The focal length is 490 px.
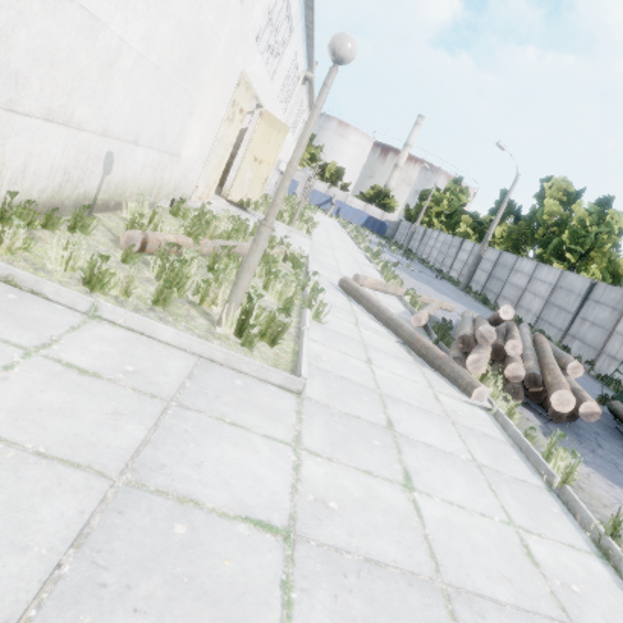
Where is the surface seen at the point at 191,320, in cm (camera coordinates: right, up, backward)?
(-129, -9, -562)

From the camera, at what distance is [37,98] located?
567cm

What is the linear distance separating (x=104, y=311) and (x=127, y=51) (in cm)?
439

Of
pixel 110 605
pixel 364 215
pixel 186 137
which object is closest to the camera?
pixel 110 605

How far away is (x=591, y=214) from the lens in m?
27.5

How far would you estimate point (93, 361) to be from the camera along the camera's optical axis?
12.9 ft

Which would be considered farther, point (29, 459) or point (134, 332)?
point (134, 332)

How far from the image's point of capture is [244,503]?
3.04 meters

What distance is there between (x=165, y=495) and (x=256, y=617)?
85 cm

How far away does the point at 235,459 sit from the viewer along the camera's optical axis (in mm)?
3441

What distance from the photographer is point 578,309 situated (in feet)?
71.5

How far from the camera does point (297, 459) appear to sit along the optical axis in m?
3.75

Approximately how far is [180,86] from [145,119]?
4.54 ft

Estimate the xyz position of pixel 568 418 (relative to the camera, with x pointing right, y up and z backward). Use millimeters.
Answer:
(4807, -1979, -8614)

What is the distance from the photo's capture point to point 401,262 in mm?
33528

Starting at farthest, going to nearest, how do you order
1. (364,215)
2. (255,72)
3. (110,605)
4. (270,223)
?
(364,215) → (255,72) → (270,223) → (110,605)

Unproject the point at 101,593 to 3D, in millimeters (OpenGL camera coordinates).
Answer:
(-844, -1153, -2180)

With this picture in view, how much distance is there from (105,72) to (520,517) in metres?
7.27

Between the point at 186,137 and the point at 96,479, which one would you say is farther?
the point at 186,137

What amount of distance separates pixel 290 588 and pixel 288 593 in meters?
0.03

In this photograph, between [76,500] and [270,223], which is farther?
[270,223]

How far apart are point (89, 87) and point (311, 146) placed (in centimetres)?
6853

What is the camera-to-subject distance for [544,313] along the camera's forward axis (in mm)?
24571
